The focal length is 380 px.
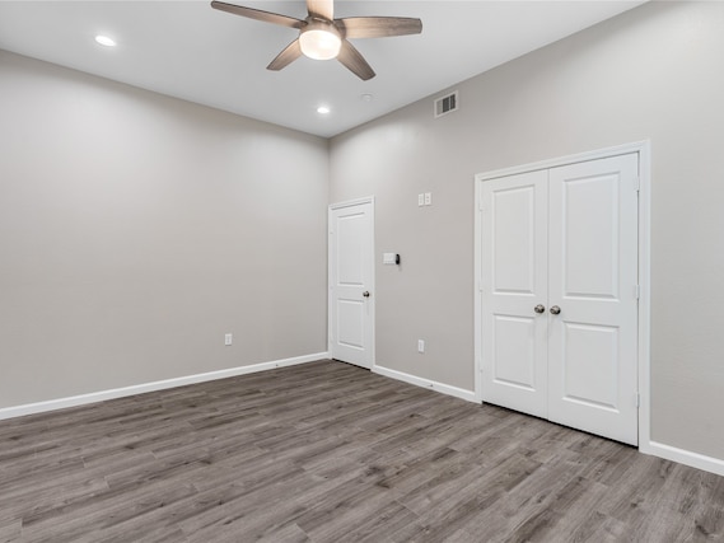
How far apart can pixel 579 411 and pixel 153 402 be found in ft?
12.6

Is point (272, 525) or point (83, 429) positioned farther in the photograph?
point (83, 429)

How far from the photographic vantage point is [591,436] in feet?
9.47

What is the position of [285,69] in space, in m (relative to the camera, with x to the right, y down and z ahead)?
(-0.72, -1.92, 3.67)

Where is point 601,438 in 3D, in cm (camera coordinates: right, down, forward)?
(183, 127, 285)

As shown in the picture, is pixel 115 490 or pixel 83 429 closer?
pixel 115 490

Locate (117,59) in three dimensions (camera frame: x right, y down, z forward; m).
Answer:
(-2.18, -1.90, 3.53)

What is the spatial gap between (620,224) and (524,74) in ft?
5.16

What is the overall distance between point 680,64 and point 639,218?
1.03 m

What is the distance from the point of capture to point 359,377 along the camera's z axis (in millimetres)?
4634

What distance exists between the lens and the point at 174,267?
432 cm

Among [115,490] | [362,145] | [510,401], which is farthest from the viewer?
[362,145]

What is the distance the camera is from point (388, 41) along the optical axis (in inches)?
124

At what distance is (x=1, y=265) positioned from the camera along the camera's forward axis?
3422 millimetres

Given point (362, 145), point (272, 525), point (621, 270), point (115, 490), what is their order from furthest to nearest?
point (362, 145)
point (621, 270)
point (115, 490)
point (272, 525)

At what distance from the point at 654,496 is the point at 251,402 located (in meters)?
3.21

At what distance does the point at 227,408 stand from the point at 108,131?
2.96 metres

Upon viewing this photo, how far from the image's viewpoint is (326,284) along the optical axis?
5.60 m

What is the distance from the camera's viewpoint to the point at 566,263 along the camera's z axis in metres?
3.04

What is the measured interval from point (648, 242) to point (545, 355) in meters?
1.19

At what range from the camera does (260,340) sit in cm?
493

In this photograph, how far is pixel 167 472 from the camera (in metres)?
2.52
